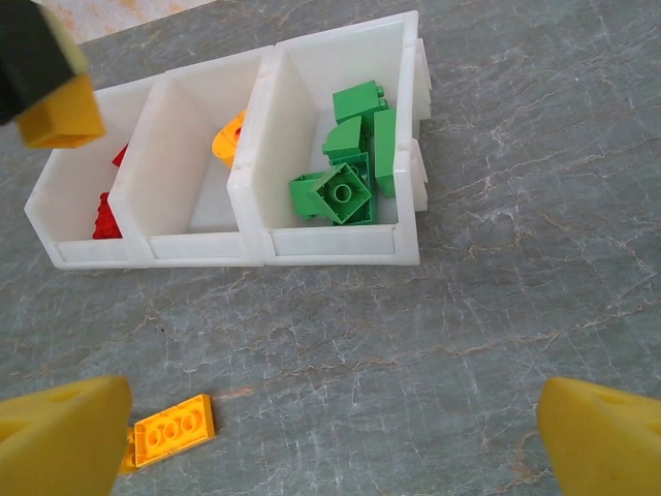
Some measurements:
If a robot asked for the rightmost of the green lego @ (384, 119) and the red lego @ (106, 229) picked the green lego @ (384, 119), did it make a mistake? No
From the camera's view, which side of the green lego @ (384, 119) should you push, left or right, to slide it toward the red lego @ (106, 229)? Right
